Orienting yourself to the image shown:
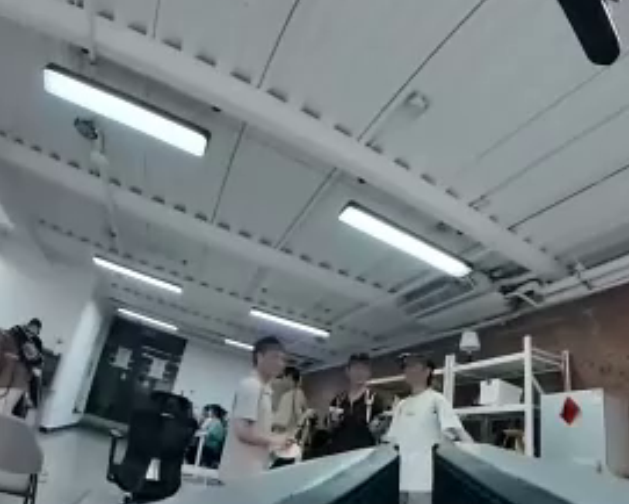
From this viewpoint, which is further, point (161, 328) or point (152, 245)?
point (161, 328)

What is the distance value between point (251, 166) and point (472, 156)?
176.8 cm

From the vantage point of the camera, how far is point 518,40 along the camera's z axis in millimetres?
1471

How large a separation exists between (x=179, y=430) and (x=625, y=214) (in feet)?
13.155

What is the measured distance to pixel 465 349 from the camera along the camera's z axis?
129.89 inches

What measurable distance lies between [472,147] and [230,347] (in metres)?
5.069

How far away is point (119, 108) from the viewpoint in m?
2.132

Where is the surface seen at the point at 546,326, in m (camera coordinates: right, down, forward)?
(2.344, 0.762, 3.019)

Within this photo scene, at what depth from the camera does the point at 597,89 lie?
58.65 inches

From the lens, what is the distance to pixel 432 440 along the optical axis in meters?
1.834

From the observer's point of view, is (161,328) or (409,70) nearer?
(409,70)

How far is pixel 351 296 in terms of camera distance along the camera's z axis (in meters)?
4.532

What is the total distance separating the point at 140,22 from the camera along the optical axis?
1992 millimetres

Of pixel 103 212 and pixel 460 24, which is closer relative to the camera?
pixel 460 24

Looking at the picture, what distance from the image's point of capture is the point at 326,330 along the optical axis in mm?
5241

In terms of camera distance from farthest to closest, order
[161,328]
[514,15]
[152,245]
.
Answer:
[161,328]
[152,245]
[514,15]

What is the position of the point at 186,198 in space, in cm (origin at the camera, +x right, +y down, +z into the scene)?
(-131.2, -54.4, 366.1)

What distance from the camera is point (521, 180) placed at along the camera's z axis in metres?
2.275

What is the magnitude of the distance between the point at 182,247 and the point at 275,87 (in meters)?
2.995

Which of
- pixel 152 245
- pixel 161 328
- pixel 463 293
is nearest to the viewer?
pixel 463 293

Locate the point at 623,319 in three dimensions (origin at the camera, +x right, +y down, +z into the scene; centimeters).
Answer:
(262.8, 57.1, 224.5)

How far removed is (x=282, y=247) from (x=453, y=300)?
2.045 meters

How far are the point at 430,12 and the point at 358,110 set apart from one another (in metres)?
0.790
